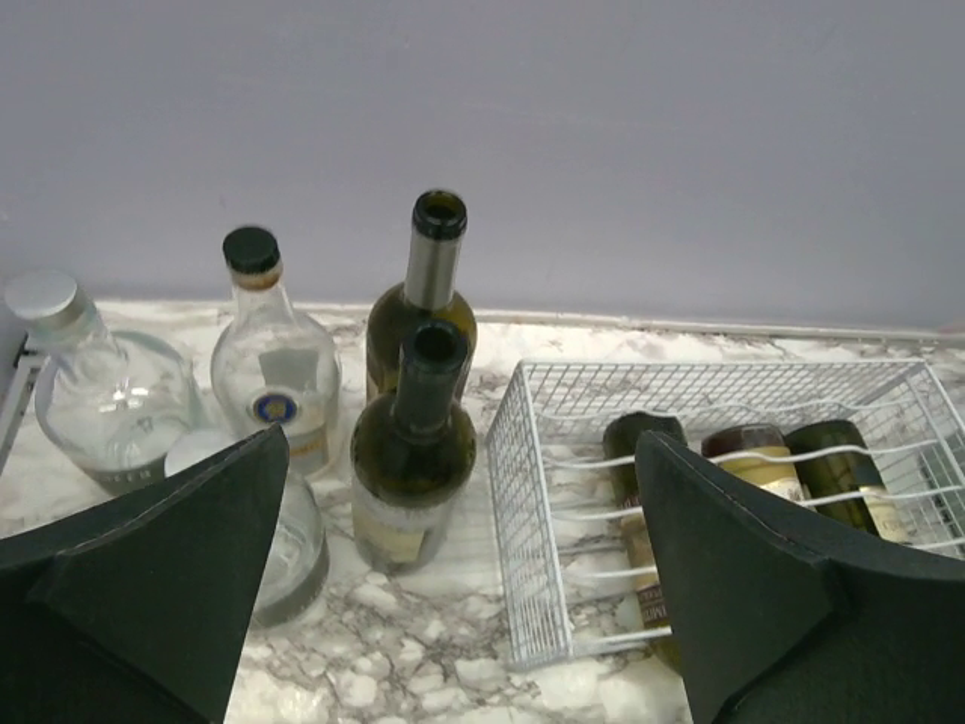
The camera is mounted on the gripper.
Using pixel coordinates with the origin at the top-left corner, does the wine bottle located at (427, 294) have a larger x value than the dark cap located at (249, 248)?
Yes
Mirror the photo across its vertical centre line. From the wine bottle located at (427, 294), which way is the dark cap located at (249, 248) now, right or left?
Right
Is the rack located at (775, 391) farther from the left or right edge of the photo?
Left
